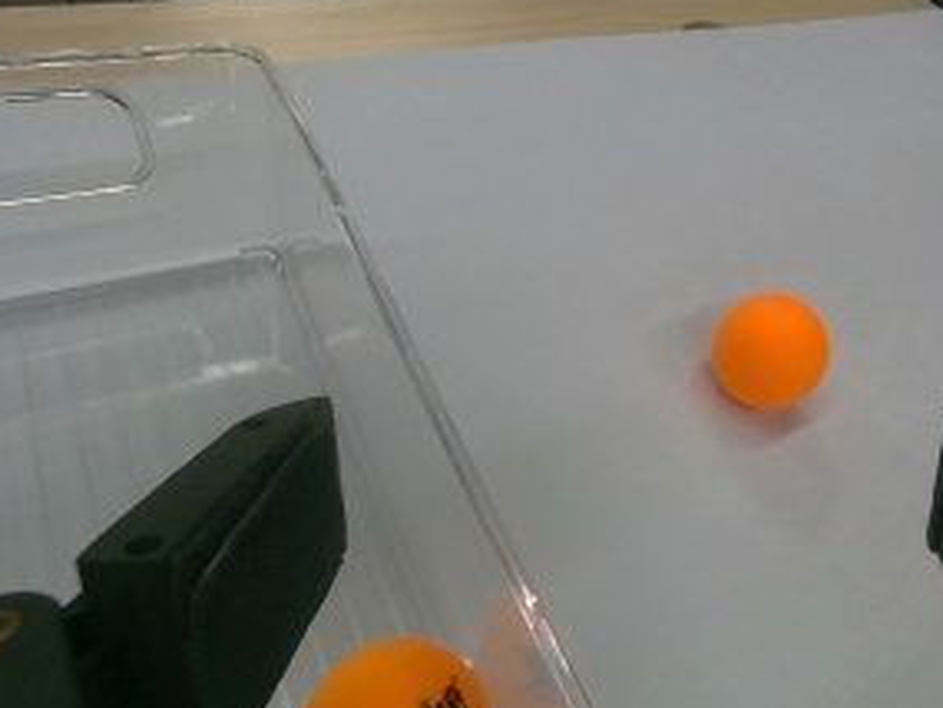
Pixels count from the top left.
Question: The orange ball at (772, 339) less wide than 4 inches? Answer yes or no.
Answer: Yes.

